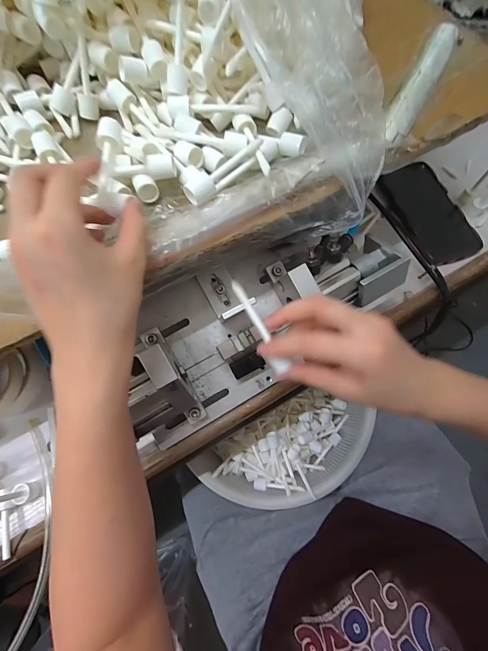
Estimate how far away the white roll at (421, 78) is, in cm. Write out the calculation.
Endpoints: (456, 25), (386, 146)
Actual span ≈ 13.5 cm
Apparent span = √((456 - 386)² + (146 - 25)²) = 140 px
Focal length ≈ 300 px
Depth = focal length × actual span / apparent span = 300 × 13.5 / 140 = 28.9 cm
